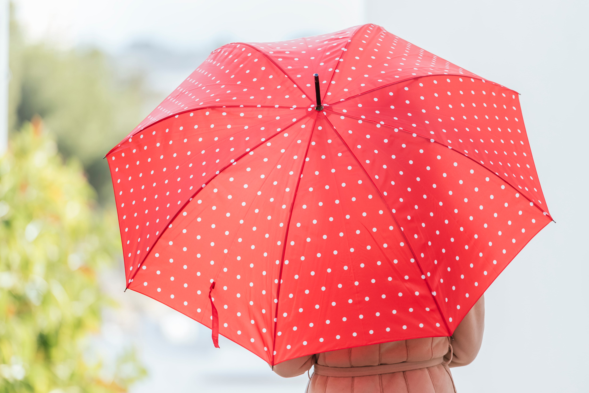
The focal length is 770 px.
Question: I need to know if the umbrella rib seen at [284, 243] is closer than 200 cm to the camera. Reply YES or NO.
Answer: YES

